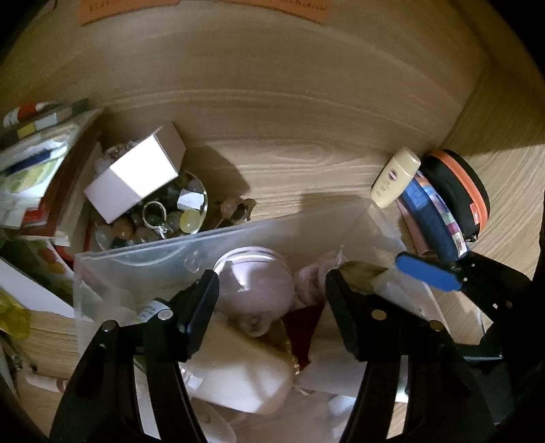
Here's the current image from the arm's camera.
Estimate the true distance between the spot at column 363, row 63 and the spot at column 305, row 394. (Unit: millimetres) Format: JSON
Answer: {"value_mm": 316}
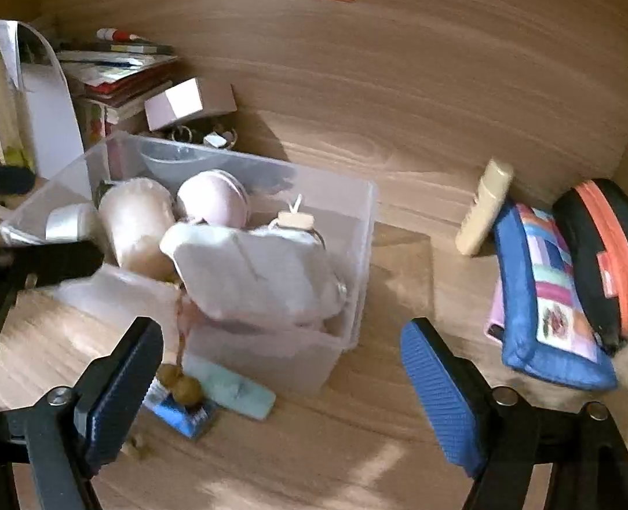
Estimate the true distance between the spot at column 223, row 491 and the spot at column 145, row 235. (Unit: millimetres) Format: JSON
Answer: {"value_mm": 180}
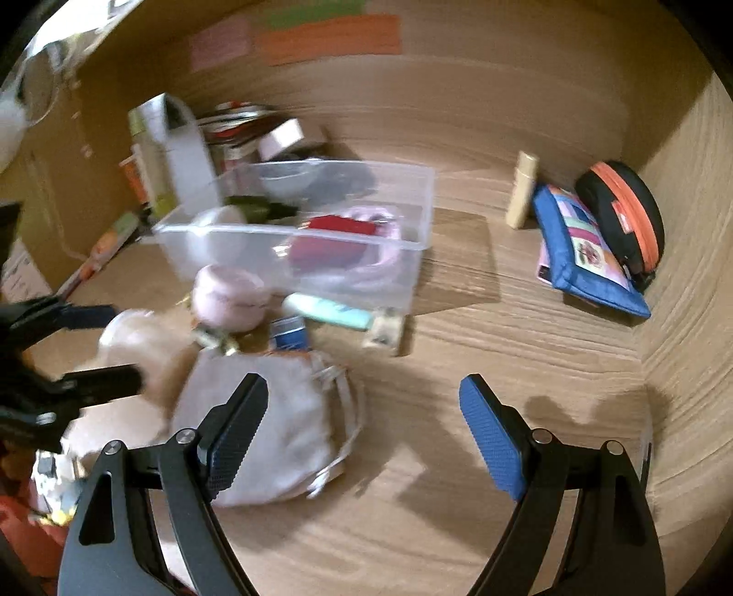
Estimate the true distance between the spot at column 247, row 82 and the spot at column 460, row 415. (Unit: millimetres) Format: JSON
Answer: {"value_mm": 528}
